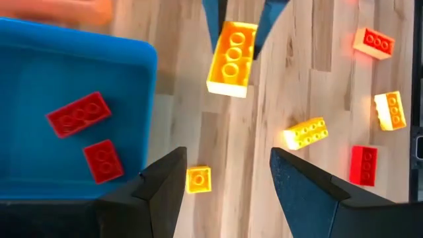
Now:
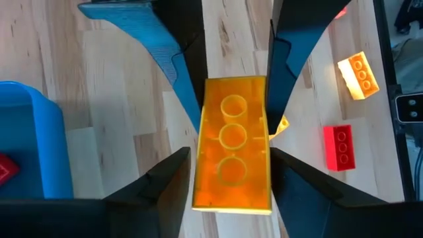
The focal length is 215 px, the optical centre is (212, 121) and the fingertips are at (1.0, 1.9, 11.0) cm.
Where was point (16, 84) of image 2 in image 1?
[148, 45]
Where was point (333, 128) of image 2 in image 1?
[362, 148]
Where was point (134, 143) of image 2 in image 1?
[201, 118]
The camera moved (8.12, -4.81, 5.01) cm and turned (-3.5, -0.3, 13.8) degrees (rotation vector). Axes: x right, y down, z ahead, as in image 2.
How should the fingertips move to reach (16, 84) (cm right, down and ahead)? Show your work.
In image 1: (148, 45)
Lens distortion: small
Without the rotation = (148, 45) rotated by (3.5, 0.3, -13.8) degrees = (130, 48)
Parallax in x = 130 - 16 = 114 px
Pixels from centre = 130 - 212 = -82 px
Depth = (focal length · move right - pixels from centre · move ahead) / parallax = (215 · 8.12 - (-82) · 5.01) / 114 = (1745.8 - (-410.82)) / 114 = 2156.62 / 114 = 18.9 cm
Right of the camera ≈ -17.5 cm
Down from the camera ≈ -3.3 cm
Offset = (right, down, depth) - fingertips = (-17.5, -3.3, 18.9) - (1.0, 1.9, 11.0) = (-18.5, -5.2, 7.9) cm
If I closed now, would that point be between the fingertips? no
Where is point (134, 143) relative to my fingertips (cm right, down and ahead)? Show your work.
In image 1: (201, 118)
Lens distortion: small
Without the rotation = (201, 118) rotated by (3.5, 0.3, -13.8) degrees = (200, 108)
Parallax in x = 200 - 134 = 66 px
Pixels from centre = 200 - 212 = -12 px
Depth = (focal length · move right - pixels from centre · move ahead) / parallax = (215 · 8.12 - (-12) · 5.01) / 66 = (1745.8 - (-60.12)) / 66 = 1805.92 / 66 = 27.4 cm
Right of the camera = (x - centre x) · depth / focal length = (134 - 212) · 27.4 / 215 = -9.9 cm
Down from the camera = (y - centre y) · depth / focal length = (143 - 121) · 27.4 / 215 = 2.8 cm
Offset = (right, down, depth) - fingertips = (-9.9, 2.8, 27.4) - (1.0, 1.9, 11.0) = (-10.9, 0.9, 16.4) cm
If I closed now, would that point be between the fingertips? no
